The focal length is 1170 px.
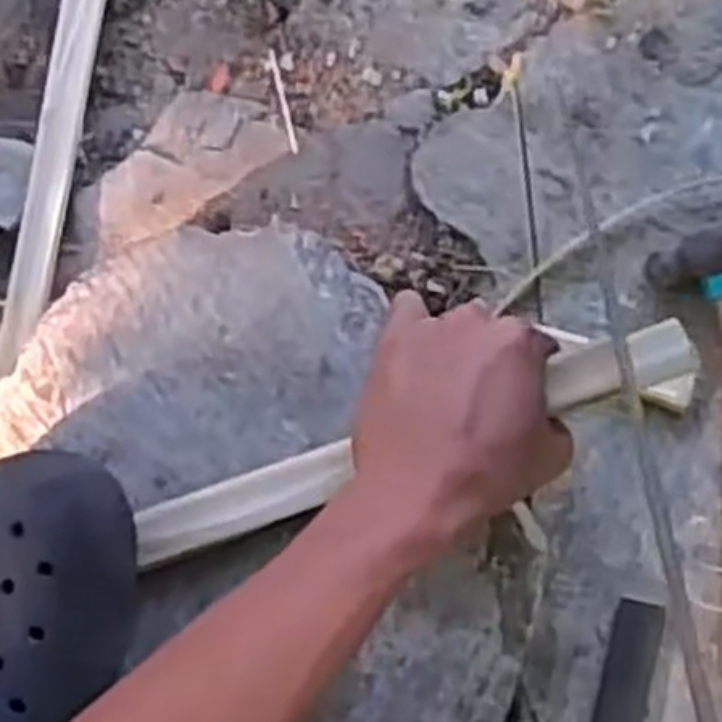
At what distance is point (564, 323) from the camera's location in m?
0.648

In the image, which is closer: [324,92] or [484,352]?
[484,352]

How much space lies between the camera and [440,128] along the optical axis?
679 millimetres

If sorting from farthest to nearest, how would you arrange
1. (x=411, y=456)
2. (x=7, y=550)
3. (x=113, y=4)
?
(x=113, y=4), (x=7, y=550), (x=411, y=456)

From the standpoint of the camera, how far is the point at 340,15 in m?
0.702

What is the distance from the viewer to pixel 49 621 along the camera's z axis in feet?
1.884

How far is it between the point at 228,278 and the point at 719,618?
316 mm

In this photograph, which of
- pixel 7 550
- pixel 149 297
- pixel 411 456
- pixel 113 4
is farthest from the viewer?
pixel 113 4

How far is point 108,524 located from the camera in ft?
1.936

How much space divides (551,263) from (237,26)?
242 mm

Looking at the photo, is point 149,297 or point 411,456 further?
point 149,297

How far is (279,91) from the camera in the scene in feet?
2.292

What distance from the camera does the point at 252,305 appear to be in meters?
0.625

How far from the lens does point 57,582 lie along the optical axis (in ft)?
1.878

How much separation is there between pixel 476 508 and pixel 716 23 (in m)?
0.324

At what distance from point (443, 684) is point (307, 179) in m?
0.295

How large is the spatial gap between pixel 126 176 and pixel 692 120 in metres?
0.329

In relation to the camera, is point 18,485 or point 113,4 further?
point 113,4

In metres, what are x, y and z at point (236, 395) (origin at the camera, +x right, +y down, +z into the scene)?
(-0.066, 0.018, 0.622)

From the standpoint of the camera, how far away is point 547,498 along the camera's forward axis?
0.642 meters

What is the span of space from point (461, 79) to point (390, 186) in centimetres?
7.4

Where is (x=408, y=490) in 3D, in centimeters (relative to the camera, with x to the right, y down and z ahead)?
(2.1, 5.6, 50.9)

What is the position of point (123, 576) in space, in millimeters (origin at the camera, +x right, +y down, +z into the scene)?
(-123, 111, 605)
